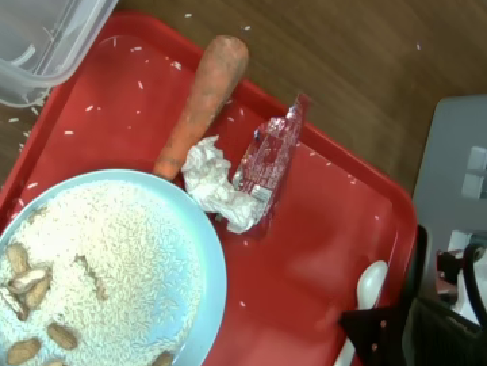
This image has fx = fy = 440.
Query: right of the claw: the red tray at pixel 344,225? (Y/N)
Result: Y
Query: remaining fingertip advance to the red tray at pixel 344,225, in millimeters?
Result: 306 mm
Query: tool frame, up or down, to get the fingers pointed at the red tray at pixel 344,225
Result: down
